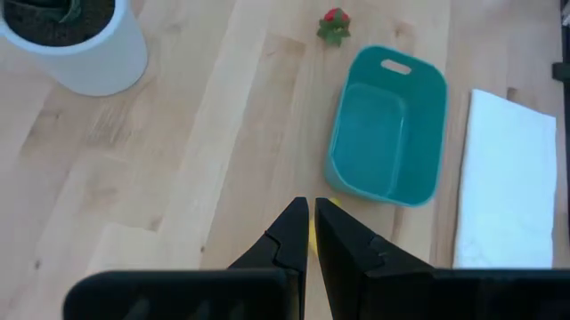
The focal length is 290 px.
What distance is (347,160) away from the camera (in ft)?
1.042

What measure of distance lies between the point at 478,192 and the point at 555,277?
358 millimetres

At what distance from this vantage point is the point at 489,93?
372mm

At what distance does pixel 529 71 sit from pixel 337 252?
0.488m

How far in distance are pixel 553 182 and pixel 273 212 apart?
353mm

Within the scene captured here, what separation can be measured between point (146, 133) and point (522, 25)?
1.754 feet

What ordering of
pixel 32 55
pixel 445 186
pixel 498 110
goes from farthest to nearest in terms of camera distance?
pixel 498 110
pixel 445 186
pixel 32 55

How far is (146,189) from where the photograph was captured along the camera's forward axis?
0.901 ft

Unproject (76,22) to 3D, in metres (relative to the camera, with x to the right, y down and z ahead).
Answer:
(-0.172, -0.115, 0.233)

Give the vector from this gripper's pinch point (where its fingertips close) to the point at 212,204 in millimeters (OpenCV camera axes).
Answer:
(-84, 21, 173)

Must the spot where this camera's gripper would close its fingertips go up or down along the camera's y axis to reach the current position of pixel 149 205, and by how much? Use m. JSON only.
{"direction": "down", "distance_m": 0.022}

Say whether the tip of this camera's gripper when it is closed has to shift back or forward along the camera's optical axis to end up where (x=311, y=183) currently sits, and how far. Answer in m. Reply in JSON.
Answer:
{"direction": "forward", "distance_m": 0.196}

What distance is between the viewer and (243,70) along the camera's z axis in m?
0.322

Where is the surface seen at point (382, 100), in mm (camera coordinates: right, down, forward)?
(113, -75, 343)

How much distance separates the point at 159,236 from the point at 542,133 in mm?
476

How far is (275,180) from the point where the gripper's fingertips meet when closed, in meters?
0.191

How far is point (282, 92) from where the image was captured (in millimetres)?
324

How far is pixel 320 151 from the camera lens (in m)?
0.316

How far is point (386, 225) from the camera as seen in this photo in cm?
31.0

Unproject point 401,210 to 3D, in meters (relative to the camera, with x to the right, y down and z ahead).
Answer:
(0.126, 0.052, 0.317)

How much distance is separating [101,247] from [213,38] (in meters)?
0.242

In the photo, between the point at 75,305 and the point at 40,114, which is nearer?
the point at 75,305

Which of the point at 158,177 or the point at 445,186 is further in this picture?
the point at 445,186

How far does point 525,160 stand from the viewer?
14.09 inches

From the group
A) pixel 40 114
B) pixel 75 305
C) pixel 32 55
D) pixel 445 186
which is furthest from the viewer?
pixel 445 186

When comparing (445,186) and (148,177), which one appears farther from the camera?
(445,186)

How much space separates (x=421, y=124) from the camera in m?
0.312
